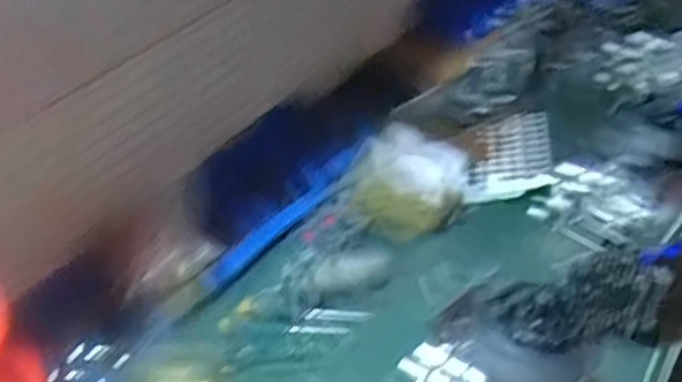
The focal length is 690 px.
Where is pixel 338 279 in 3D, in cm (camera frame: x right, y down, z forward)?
(-0.4, 12.6, 98.1)

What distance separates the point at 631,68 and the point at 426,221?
0.424 meters

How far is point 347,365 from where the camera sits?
92.6 cm

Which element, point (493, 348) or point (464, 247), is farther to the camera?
point (464, 247)

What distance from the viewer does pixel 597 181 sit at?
2.764 ft

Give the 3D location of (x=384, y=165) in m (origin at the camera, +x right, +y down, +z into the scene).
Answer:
(0.068, -0.041, 1.077)

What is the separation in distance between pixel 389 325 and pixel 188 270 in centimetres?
29.4

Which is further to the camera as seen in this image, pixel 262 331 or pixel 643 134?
pixel 262 331

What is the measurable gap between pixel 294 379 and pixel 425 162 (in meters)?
0.405

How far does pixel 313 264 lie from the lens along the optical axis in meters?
0.943

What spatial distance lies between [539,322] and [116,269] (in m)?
0.612

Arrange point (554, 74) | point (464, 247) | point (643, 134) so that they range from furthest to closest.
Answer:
1. point (554, 74)
2. point (464, 247)
3. point (643, 134)

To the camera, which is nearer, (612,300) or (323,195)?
(612,300)

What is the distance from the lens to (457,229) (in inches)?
44.13

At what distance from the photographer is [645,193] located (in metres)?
0.795

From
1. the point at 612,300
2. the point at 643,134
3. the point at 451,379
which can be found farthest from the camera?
the point at 612,300

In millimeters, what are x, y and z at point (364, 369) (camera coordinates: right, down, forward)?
(32, 243, 930)

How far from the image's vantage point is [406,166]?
1079mm

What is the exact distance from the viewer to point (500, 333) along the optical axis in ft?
1.819

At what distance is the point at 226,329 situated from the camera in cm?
95.1

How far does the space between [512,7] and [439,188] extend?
658 millimetres

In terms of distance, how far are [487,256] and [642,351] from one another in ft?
0.840

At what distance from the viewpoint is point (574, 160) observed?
2.871 ft
